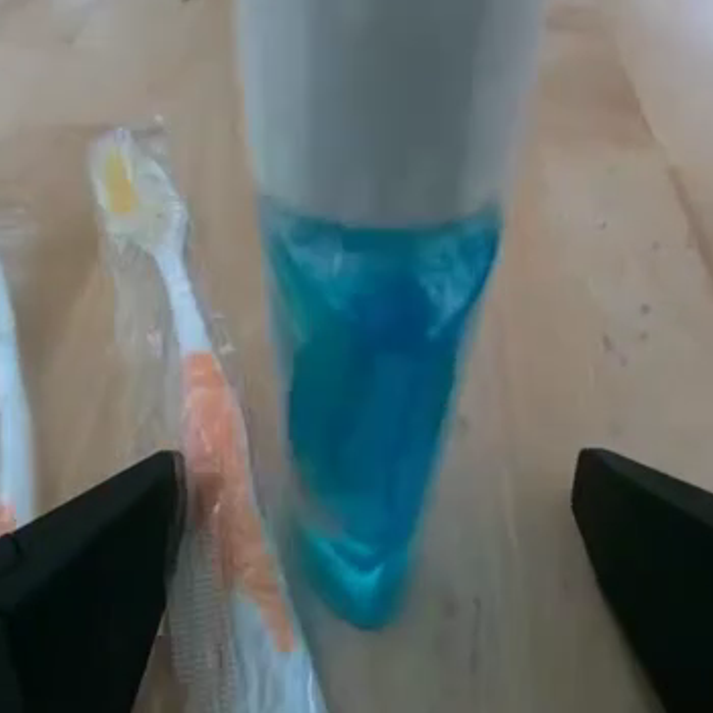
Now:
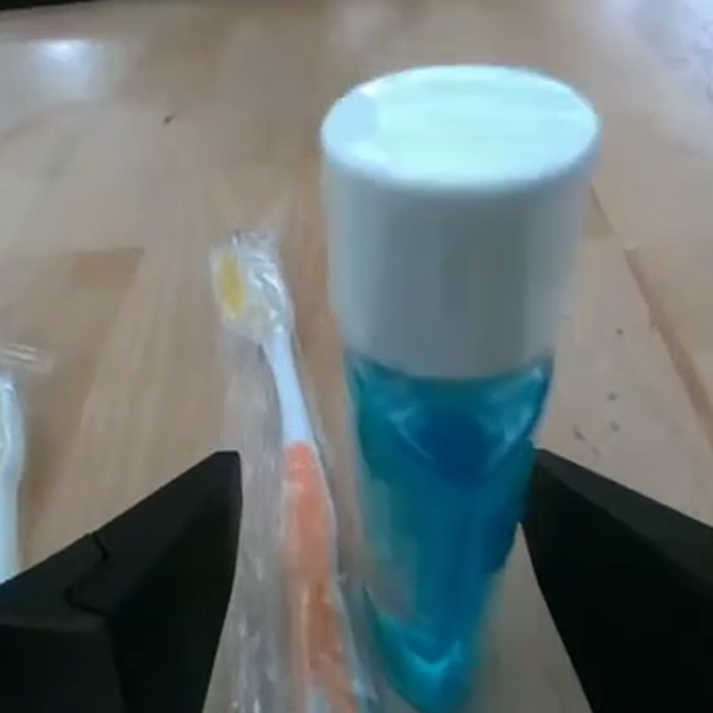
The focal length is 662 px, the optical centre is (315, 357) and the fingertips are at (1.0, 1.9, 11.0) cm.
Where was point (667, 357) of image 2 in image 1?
[704, 275]
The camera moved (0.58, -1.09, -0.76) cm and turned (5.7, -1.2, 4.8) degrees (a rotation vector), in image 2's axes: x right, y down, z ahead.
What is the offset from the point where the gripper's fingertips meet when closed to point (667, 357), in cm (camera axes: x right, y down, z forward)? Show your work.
Same point in image 1: (704, 275)
Lens distortion: small
Without the rotation = (704, 275) rotated by (-5.7, 1.2, -4.8) degrees = (713, 308)
Shift in y = 308 − 357 = -49 px
Pixels from centre = 308 − 357 = -49 px
Depth = (focal length × move down − pixels from centre × move ahead) / shift = (662 × (-1.09) − (-49) × (-0.76)) / (-49) = (-721.58 − 37.24) / (-49) = -758.82 / (-49) = 15.5 cm
Right of the camera = (x − centre x) × depth / focal length = (667 − 315) × 15.5 / 662 = 8.2 cm
Down from the camera = (y − centre y) × depth / focal length = (357 − 357) × 15.5 / 662 = 0.0 cm
From the fingertips = (right, down, depth) − fingertips = (8.2, 0.0, 15.5) − (1.0, 1.9, 11.0) = (7.2, -1.9, 4.5) cm
Between the fingers? no
